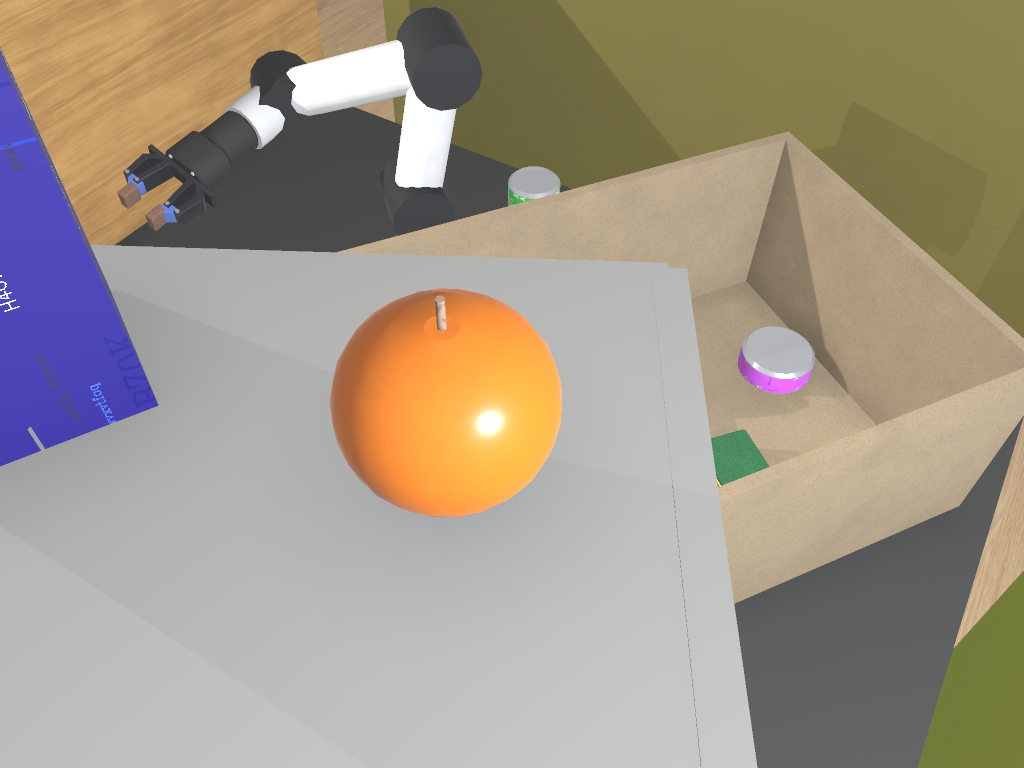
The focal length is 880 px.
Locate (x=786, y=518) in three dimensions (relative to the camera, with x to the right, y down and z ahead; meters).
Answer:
(0.238, 0.116, 0.764)

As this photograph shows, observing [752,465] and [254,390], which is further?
[752,465]

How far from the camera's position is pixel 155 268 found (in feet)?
1.088

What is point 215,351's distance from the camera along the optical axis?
0.998 feet

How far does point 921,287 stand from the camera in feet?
2.892

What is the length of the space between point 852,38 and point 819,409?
49.7 cm

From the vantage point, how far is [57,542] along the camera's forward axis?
0.254 metres

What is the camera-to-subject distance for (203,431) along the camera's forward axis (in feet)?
0.923

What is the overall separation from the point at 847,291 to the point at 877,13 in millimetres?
388

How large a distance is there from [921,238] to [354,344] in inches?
48.33

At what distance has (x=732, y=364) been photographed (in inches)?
42.14

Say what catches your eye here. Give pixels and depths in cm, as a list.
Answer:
- can (776, 359): 102.9 cm

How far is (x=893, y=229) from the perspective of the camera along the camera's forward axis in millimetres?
901

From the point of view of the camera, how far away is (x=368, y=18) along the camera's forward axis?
10.812ft

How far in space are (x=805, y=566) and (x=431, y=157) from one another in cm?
59.9

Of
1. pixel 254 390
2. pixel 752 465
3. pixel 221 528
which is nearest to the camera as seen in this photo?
pixel 221 528

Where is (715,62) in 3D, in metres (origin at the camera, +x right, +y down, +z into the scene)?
(0.292, -0.461, 1.264)

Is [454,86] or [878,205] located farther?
[878,205]
